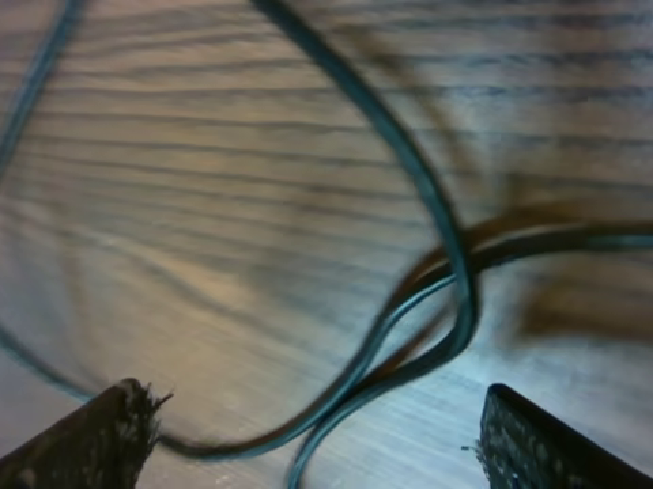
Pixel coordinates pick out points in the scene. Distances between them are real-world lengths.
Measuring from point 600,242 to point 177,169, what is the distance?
112 millimetres

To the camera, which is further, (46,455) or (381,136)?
(381,136)

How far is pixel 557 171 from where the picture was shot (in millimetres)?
91

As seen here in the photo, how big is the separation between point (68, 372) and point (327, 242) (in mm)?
155

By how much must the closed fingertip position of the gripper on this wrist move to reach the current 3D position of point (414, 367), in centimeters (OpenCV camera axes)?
(2.5, -0.1, 2.6)

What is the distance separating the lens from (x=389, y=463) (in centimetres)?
13.8

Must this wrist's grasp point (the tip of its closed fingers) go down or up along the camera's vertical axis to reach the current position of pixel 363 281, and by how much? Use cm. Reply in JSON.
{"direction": "up", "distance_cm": 2.4}

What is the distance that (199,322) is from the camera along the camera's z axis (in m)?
0.15

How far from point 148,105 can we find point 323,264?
0.07m

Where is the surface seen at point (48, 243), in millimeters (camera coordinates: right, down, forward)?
(-110, 0, 172)

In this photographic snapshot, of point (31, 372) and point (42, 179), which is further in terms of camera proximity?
point (31, 372)

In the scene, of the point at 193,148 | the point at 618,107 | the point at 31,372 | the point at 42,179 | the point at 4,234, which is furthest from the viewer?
the point at 31,372

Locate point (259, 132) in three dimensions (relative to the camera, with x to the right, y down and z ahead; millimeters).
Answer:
(-18, -30, 116)

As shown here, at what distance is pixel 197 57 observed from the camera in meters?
0.12

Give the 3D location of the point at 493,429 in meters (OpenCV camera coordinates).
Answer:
(0.034, 0.038, 0.090)

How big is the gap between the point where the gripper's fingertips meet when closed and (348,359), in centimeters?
3.6

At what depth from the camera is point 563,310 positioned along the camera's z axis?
10.0cm

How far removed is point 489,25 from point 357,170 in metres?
0.04

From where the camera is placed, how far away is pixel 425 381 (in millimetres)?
122

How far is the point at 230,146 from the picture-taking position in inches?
4.78

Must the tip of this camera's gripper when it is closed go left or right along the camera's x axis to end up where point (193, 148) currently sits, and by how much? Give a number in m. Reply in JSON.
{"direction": "left", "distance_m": 0.037}

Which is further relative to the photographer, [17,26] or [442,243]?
[17,26]

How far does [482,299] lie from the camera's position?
0.11m

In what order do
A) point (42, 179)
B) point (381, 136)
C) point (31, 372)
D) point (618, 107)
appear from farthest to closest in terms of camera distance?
1. point (31, 372)
2. point (42, 179)
3. point (381, 136)
4. point (618, 107)

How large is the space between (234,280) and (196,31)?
0.07 metres

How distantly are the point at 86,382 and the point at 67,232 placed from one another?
0.07 meters

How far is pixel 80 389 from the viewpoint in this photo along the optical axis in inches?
7.89
